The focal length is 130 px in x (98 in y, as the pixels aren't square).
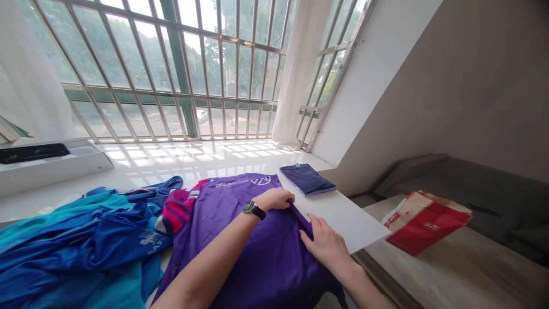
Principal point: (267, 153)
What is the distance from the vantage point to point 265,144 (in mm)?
1175

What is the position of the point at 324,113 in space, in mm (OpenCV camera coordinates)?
(387, -359, 899)

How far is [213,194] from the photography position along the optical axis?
480mm

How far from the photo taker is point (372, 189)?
4.065 ft

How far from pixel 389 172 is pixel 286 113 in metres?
1.067

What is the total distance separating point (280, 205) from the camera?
37.2 cm

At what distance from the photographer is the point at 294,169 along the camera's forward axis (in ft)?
2.054

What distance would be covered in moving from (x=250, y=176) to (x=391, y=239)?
75.3cm

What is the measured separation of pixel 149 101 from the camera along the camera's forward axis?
85.1 cm

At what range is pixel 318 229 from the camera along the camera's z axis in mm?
328

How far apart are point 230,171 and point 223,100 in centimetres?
95.5

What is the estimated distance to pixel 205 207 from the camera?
1.392ft

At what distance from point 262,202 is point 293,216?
0.475ft

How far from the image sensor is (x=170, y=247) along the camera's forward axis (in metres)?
0.296

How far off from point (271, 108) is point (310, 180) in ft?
2.965

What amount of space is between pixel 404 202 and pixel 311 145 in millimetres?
645

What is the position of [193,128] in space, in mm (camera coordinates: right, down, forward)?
(-614, -274, 1099)

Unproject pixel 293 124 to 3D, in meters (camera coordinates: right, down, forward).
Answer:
(0.217, -0.322, 1.094)
